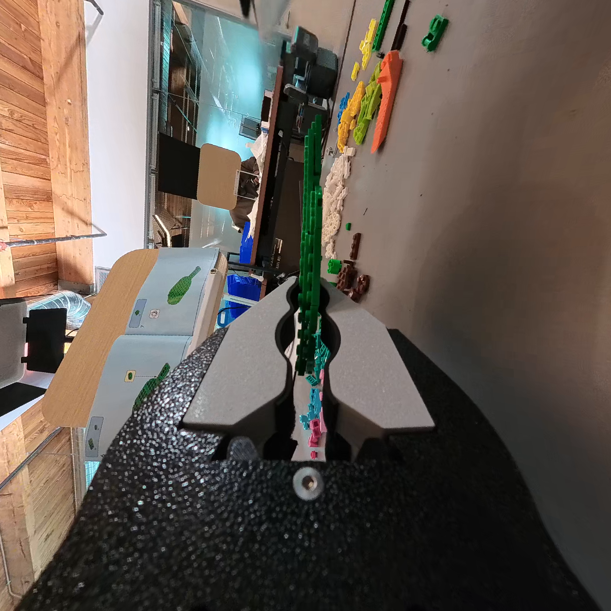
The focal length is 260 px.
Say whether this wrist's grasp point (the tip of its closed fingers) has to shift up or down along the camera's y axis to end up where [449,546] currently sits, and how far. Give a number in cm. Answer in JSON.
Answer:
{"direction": "down", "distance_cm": 5.5}

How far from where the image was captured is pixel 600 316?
6.5 centimetres

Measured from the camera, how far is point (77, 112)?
9.874 feet

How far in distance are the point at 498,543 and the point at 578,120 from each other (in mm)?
112

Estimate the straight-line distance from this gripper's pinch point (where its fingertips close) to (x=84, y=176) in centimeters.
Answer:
443.2

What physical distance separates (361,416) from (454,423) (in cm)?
2.3

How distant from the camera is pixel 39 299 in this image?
2385 mm

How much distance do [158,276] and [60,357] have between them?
17.29 inches

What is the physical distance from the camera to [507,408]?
0.084m

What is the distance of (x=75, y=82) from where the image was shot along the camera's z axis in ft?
9.587

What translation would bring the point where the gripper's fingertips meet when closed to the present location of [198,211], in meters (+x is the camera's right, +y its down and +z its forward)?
(-1.533, -1.334, 3.527)

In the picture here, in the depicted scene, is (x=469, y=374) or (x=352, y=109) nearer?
(x=469, y=374)

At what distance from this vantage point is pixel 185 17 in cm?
303.4

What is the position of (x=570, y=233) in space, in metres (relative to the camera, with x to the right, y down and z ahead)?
(0.076, -0.021, 0.074)

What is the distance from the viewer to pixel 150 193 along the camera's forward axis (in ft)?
11.645

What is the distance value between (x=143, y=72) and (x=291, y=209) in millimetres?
3058

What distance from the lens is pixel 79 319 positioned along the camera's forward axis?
112.88 inches

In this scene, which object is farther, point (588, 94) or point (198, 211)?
point (198, 211)

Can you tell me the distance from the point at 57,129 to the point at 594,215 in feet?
15.373

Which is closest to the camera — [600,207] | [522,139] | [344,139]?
[600,207]

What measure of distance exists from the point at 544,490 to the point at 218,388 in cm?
9.4

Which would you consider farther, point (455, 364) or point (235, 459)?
point (455, 364)

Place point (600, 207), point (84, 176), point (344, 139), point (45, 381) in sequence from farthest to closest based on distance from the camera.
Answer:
point (84, 176), point (45, 381), point (344, 139), point (600, 207)

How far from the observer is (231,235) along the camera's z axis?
149.54 inches

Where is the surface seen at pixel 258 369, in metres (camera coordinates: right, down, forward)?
(-0.014, 0.020, 0.078)

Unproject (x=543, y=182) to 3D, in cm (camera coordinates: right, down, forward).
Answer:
(7.7, -4.0, 8.3)

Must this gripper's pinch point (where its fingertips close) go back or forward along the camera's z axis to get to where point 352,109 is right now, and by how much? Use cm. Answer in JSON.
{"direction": "forward", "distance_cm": 14.3}
